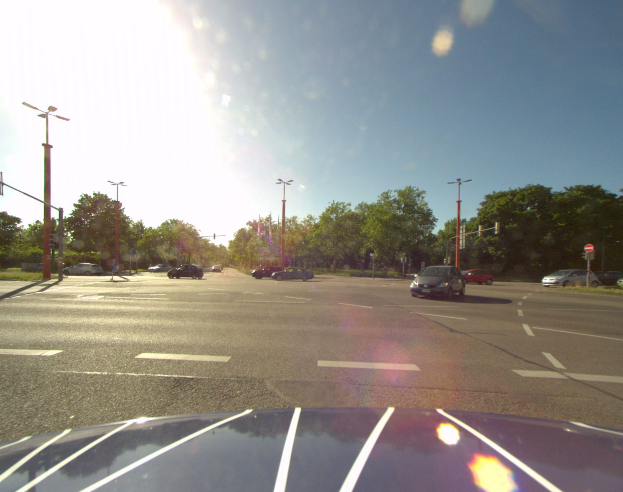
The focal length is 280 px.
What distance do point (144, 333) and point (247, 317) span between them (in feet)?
9.48

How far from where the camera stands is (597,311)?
11.8m

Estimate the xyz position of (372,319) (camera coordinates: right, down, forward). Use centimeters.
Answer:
(197, 242, 891)

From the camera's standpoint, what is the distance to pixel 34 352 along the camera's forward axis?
4.77 meters

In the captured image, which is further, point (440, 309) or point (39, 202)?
point (39, 202)

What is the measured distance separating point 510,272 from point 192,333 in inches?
1870

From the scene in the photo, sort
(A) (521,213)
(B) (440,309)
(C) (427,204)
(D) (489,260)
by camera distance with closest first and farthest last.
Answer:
(B) (440,309)
(A) (521,213)
(D) (489,260)
(C) (427,204)

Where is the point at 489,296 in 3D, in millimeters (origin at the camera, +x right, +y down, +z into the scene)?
(10307, 3010, 16444)

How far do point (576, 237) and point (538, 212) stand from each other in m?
5.72

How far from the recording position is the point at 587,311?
1169 centimetres

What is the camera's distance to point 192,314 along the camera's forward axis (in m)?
8.75

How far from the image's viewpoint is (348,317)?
9.16 m

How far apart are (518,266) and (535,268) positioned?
2.98 m

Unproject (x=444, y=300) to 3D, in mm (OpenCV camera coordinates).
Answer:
(6719, 2820, 14230)

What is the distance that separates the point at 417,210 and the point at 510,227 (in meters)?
18.7

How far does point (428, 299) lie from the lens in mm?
14511

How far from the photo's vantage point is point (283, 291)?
15.6m

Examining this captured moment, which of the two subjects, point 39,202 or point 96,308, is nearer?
point 96,308

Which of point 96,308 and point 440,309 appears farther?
point 440,309

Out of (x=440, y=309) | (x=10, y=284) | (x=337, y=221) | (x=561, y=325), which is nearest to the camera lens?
(x=561, y=325)

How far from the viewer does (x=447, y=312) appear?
10557mm

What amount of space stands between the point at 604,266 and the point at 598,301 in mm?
37125

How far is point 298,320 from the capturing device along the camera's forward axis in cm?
814
